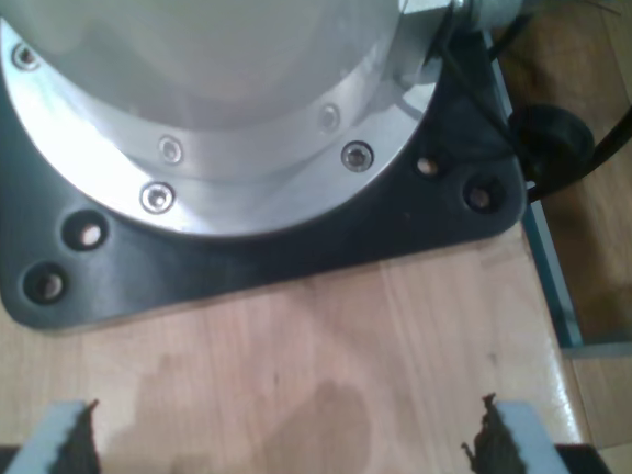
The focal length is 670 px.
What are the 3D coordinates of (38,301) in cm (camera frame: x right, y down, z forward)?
(-7.4, 1.7, 17.8)

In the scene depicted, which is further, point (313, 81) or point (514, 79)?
point (514, 79)

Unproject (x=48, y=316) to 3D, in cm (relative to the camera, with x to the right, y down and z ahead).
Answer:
(-7.1, 2.1, 17.7)

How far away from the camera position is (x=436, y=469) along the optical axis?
0.584ft

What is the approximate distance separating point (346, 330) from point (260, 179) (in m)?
0.048

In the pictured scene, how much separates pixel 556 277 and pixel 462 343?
59.7 centimetres

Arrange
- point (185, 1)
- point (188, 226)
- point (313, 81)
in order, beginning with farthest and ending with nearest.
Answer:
point (188, 226) → point (313, 81) → point (185, 1)

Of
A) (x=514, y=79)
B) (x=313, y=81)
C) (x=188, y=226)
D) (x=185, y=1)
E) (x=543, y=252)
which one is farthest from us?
(x=514, y=79)

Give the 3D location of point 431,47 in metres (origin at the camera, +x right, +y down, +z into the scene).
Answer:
(0.029, -0.048, 0.171)

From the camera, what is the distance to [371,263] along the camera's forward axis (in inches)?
7.38

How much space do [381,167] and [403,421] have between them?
68 millimetres

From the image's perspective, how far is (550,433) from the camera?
0.180m

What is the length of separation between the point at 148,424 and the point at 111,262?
0.144 ft

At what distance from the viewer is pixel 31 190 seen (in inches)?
7.18

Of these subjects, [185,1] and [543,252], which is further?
[543,252]

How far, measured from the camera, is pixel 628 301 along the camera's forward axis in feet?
2.892

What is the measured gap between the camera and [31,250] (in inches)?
7.06

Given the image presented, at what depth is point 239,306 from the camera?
0.184 metres

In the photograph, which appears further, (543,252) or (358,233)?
(543,252)

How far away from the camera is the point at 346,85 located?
0.156 meters

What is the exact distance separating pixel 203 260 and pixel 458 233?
7.0 centimetres

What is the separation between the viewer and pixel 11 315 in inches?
6.95
